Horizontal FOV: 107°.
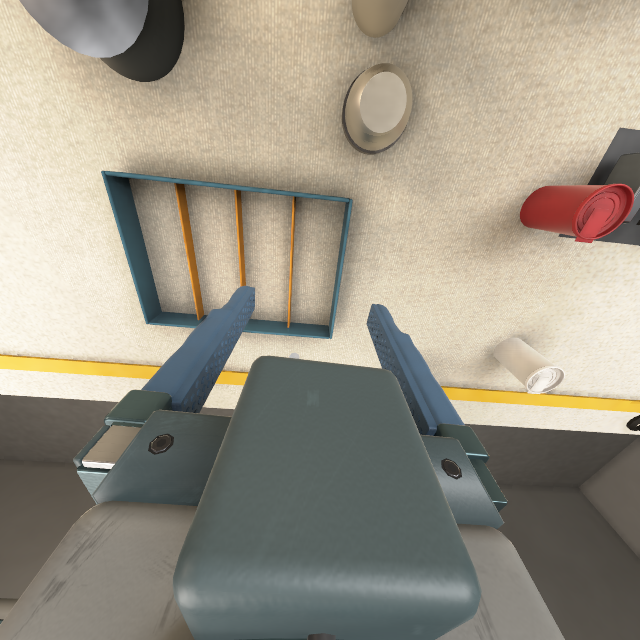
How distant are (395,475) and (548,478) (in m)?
2.852

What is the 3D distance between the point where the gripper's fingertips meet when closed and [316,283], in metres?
0.095

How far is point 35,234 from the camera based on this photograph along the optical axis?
0.760ft

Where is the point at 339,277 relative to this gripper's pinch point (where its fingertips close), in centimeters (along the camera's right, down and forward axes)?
(2.4, -3.1, 6.0)

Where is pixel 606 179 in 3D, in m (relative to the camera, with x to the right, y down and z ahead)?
(0.256, -0.126, 0.212)

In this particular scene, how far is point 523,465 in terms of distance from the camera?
1.783 m

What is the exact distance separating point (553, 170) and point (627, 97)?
6.0cm

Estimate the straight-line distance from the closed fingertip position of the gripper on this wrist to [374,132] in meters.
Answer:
0.133

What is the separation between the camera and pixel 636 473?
63.76 inches

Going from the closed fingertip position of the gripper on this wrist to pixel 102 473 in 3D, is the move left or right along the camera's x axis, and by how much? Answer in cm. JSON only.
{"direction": "left", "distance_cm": 4.6}

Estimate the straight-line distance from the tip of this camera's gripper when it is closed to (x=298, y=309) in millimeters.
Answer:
107

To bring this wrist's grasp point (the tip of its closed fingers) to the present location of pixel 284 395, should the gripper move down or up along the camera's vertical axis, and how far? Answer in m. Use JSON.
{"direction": "down", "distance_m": 0.023}

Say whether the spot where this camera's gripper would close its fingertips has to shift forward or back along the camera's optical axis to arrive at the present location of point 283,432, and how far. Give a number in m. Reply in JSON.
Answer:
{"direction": "back", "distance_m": 0.133}

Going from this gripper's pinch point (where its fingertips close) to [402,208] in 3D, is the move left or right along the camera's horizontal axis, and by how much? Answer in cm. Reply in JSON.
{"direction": "right", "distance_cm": 8.2}

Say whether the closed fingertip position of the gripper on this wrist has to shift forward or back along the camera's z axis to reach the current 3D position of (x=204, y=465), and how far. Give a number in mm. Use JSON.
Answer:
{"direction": "back", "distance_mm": 119}

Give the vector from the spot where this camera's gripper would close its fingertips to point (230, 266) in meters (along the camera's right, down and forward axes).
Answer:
(-0.089, -0.046, 0.080)

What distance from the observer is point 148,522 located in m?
0.040

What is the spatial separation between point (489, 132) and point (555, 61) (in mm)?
54

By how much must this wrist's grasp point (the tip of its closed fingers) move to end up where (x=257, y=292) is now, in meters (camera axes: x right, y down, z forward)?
(-0.064, -0.021, 0.095)

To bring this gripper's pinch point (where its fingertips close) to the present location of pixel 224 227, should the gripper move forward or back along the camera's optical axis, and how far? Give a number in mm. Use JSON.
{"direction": "forward", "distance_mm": 61}
